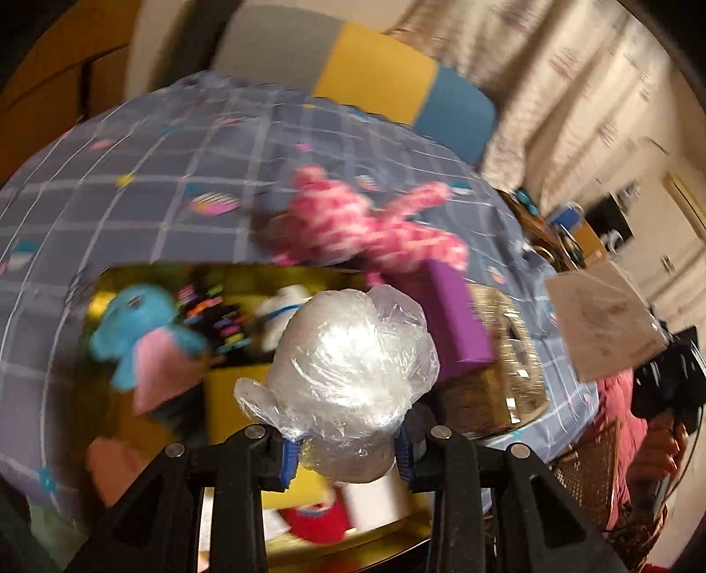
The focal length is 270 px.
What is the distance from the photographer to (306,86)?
665 mm

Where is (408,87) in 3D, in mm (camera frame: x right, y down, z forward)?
(221, -789, 714)

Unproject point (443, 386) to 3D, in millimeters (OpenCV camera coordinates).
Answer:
(104, 83, 269)

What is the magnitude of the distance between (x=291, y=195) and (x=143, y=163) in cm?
27.5

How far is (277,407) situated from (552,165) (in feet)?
5.596

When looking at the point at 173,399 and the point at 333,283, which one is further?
the point at 333,283

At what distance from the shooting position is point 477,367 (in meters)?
0.217

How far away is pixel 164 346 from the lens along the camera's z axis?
0.594 feet

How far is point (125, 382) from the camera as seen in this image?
0.151 metres

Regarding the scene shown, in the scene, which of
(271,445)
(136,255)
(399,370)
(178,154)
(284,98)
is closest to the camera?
(271,445)

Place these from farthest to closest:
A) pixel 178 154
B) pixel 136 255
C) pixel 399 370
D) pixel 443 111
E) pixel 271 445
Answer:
pixel 443 111 > pixel 178 154 > pixel 136 255 > pixel 399 370 > pixel 271 445

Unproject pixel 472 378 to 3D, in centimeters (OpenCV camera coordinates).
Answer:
(12.5, 7.0, 24.2)

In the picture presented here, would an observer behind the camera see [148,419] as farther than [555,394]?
No

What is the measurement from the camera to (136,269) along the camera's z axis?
19.4cm

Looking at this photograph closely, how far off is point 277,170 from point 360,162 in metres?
0.237

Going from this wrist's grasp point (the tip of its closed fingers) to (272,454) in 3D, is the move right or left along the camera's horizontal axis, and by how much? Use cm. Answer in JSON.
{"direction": "left", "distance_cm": 2.2}

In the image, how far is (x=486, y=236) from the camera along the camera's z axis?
65.5cm

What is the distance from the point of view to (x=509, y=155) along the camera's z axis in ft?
3.111

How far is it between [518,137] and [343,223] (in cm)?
121.2

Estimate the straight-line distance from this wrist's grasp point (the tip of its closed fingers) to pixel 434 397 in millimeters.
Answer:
194

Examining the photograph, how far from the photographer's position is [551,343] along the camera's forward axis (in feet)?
1.763

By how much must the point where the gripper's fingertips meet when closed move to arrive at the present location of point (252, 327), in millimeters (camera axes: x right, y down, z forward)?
(-86, -18, 107)

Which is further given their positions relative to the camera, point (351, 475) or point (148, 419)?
point (148, 419)

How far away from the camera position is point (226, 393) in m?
0.165

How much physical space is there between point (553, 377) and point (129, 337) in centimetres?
72.2

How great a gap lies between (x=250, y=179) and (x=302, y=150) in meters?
0.182

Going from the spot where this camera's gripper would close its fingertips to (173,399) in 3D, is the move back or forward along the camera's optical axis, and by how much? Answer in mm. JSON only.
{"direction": "forward", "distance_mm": 39}
